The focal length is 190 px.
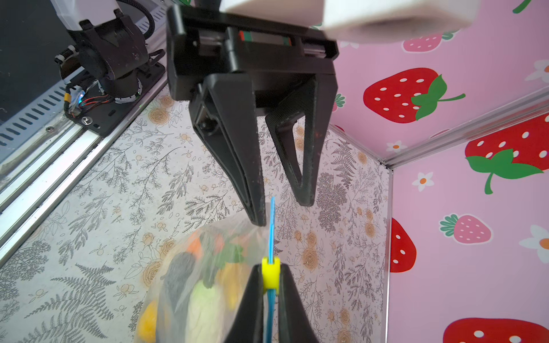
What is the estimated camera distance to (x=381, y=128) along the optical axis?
0.637 m

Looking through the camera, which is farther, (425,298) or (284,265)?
(425,298)

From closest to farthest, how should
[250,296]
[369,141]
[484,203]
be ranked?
[250,296]
[484,203]
[369,141]

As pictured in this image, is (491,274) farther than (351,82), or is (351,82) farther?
(351,82)

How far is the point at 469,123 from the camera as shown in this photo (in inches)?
20.56

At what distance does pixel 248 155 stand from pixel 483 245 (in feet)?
1.937

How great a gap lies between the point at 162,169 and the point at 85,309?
225 mm

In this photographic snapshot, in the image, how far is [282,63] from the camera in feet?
0.332

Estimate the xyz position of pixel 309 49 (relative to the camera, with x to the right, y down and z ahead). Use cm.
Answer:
(2.4, -6.9, 12.1)

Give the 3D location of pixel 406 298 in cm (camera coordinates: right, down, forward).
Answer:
(34.5, 31.7, 49.2)

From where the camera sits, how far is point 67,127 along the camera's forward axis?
13.49 inches

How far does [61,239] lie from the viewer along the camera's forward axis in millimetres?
296

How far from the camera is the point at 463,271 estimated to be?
0.424m

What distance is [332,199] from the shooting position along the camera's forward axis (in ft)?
1.765

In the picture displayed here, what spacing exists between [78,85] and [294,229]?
1.697 ft

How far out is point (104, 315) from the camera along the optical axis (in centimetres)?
28.9

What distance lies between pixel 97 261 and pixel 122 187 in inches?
4.51

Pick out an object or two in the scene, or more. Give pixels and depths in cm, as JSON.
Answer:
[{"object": "slider", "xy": [270, 274], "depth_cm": 8.5}]
